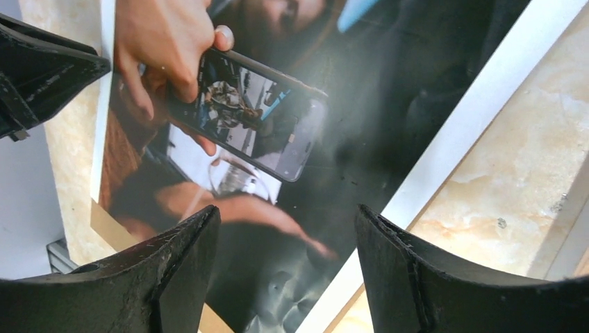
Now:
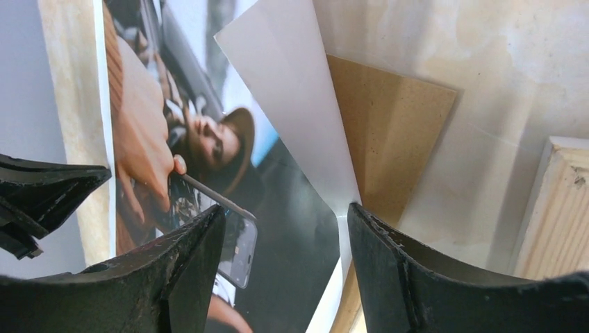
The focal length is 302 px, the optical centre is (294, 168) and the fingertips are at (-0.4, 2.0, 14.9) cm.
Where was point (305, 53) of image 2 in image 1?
out of view
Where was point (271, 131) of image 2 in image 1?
out of view
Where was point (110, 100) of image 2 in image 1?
out of view
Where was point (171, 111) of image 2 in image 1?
out of view
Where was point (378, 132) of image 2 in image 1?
out of view
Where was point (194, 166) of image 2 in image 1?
[248, 36]
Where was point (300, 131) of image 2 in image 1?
out of view
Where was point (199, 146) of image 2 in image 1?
[261, 11]
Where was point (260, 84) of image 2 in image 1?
out of view
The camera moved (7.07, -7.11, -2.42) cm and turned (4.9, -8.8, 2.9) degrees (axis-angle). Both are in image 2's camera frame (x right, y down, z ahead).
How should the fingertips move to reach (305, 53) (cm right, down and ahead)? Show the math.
In image 1: out of view, so can't triangulate
Depth ≈ 13.6 cm
Right of the camera = (x − centre x) × depth / focal length = (305 − 294) × 13.6 / 302 = 0.5 cm
Down from the camera = (y − centre y) × depth / focal length = (53 − 168) × 13.6 / 302 = -5.2 cm
Offset = (right, down, depth) − fingertips = (0.5, -5.2, 13.6) − (-0.4, 2.0, 14.9) = (0.9, -7.2, -1.3) cm
Is that point where the fingertips would close? no
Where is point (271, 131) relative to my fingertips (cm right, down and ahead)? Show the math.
In image 1: out of view, so can't triangulate
Depth ≈ 17.5 cm
Right of the camera = (x − centre x) × depth / focal length = (271 − 294) × 17.5 / 302 = -1.3 cm
Down from the camera = (y − centre y) × depth / focal length = (131 − 168) × 17.5 / 302 = -2.1 cm
Offset = (right, down, depth) − fingertips = (-1.3, -2.1, 17.5) − (-0.4, 2.0, 14.9) = (-0.9, -4.1, 2.6) cm
Is that point where the fingertips would close? no
